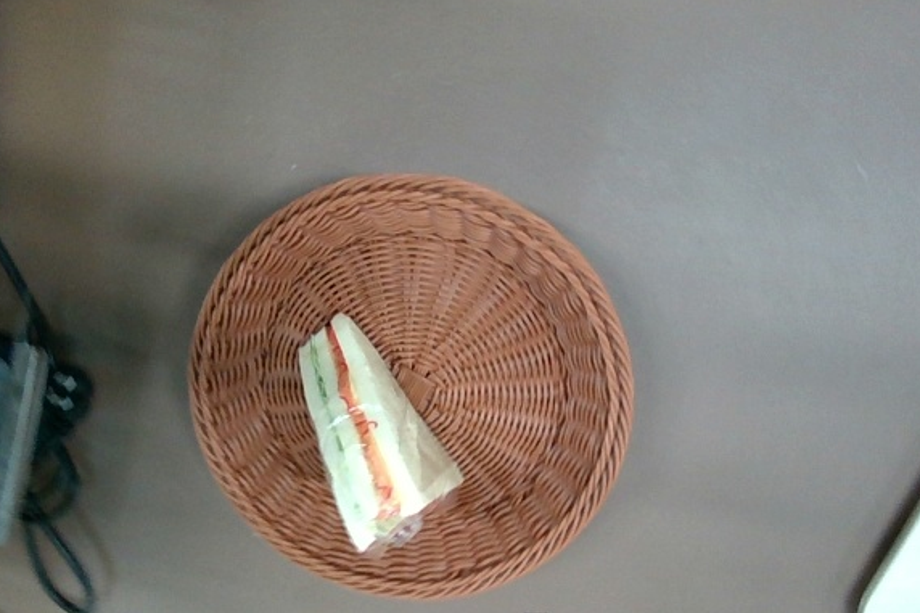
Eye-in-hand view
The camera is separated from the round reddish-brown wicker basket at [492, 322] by 43.1 centimeters.
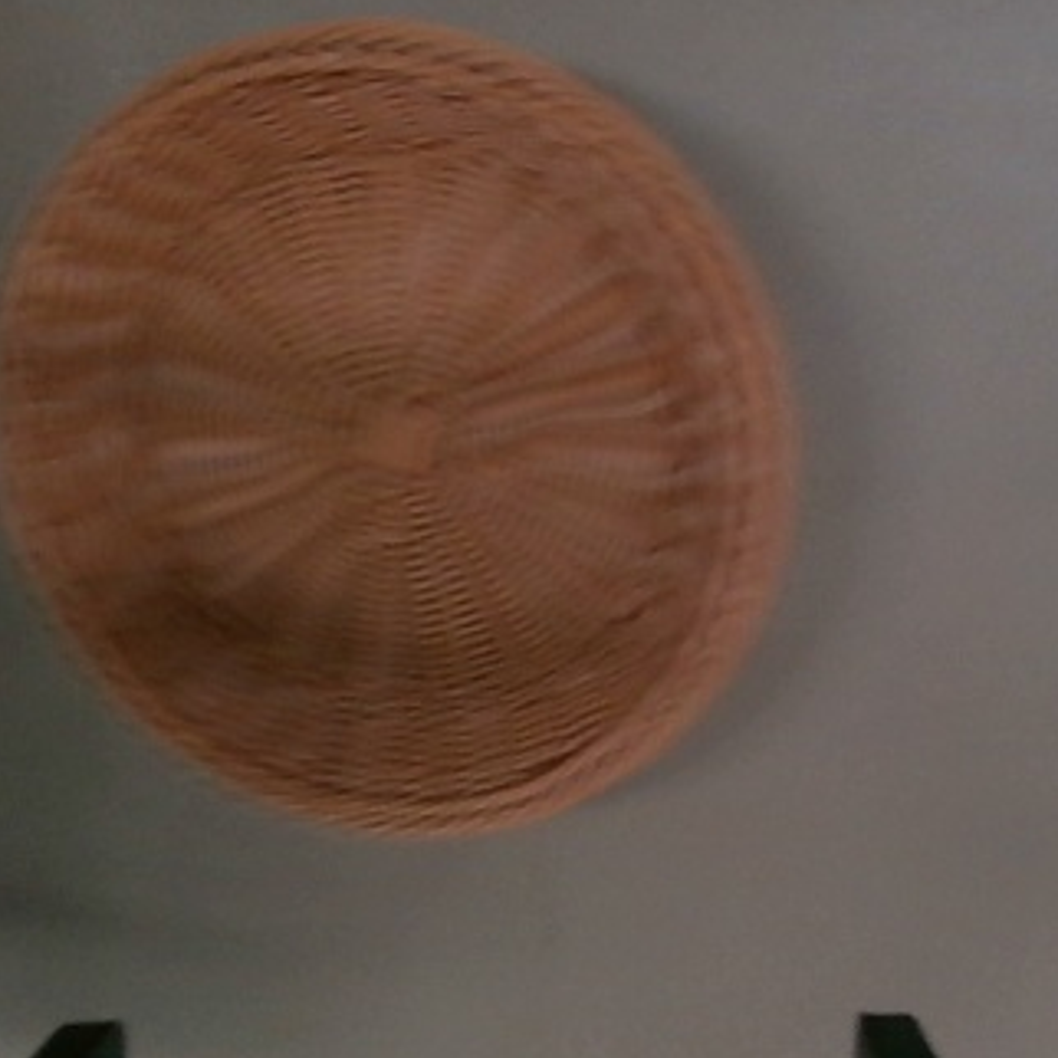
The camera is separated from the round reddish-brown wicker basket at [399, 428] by 48.9 centimeters.
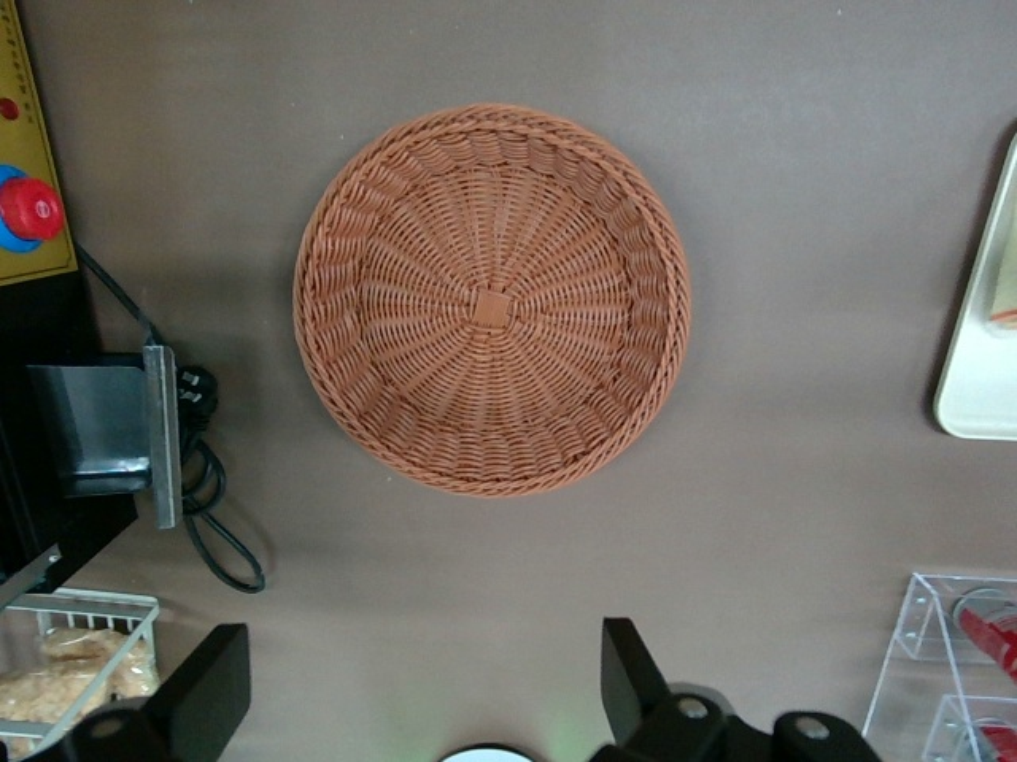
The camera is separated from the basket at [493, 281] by 48.8 centimeters.
